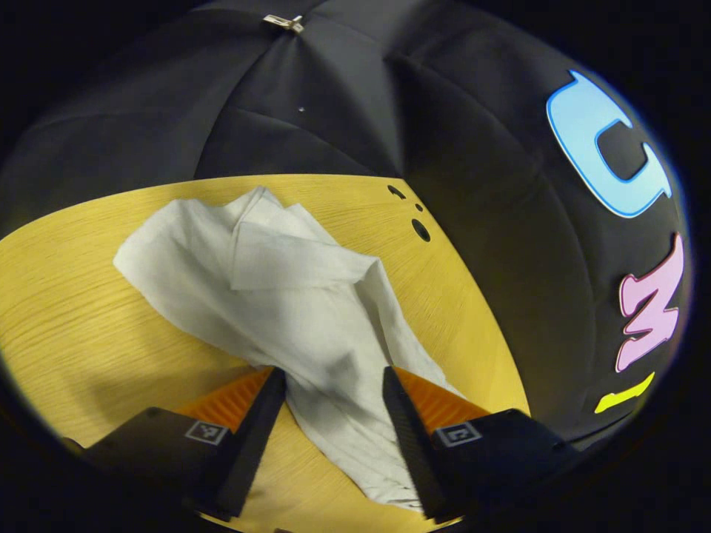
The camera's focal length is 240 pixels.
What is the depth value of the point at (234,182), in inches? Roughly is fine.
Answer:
About 7 in
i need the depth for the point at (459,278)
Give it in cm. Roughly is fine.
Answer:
About 43 cm
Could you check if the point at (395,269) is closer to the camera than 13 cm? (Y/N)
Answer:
N
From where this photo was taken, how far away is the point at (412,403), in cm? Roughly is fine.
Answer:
About 9 cm
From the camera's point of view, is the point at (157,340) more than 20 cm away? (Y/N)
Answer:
N
